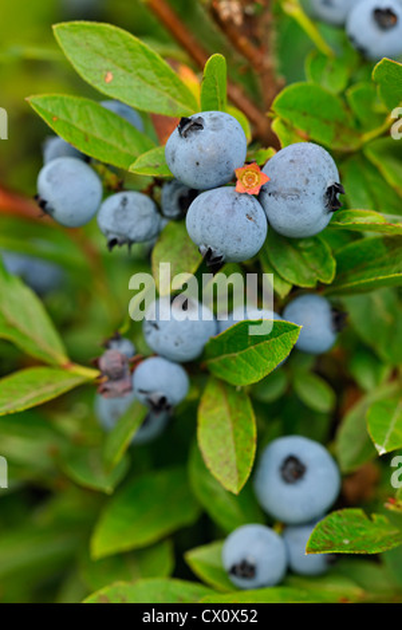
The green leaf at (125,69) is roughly 7 millimetres across.
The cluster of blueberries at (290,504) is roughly 10 millimetres across.
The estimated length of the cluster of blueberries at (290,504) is 17 millimetres.
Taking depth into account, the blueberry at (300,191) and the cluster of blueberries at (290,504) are 37 millimetres apart.
